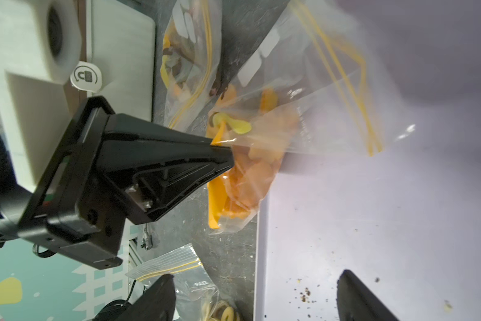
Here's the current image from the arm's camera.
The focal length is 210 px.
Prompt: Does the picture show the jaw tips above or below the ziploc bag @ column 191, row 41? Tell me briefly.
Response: The jaw tips appear below the ziploc bag @ column 191, row 41 in the picture.

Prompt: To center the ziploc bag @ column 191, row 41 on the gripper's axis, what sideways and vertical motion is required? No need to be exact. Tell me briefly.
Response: Shift 8 cm to the left and 11 cm up.

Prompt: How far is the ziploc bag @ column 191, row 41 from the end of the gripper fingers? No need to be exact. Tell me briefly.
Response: That's about 26 cm.

